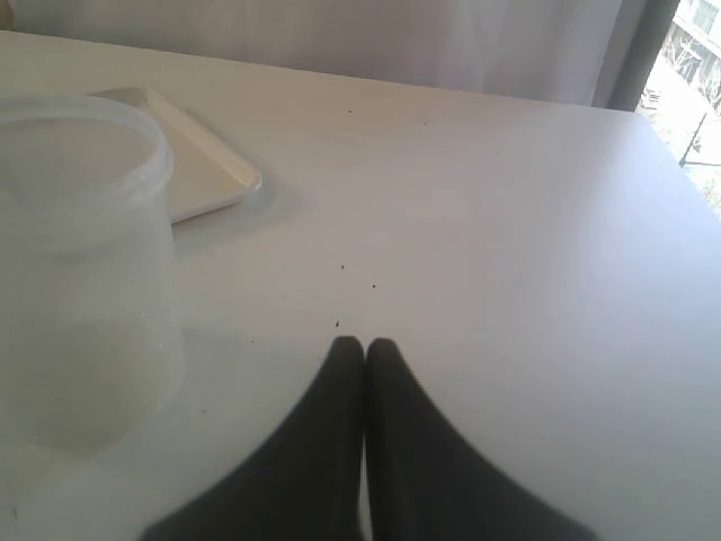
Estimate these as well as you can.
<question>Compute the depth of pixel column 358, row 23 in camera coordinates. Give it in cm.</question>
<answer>60.9cm</answer>
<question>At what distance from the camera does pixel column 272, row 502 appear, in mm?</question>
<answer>63mm</answer>
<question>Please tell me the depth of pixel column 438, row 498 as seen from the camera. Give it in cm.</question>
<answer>6.4cm</answer>
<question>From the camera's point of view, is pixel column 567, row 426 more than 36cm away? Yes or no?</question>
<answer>no</answer>
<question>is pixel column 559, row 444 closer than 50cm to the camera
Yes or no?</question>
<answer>yes</answer>
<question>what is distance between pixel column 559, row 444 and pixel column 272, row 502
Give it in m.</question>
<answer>0.229m</answer>
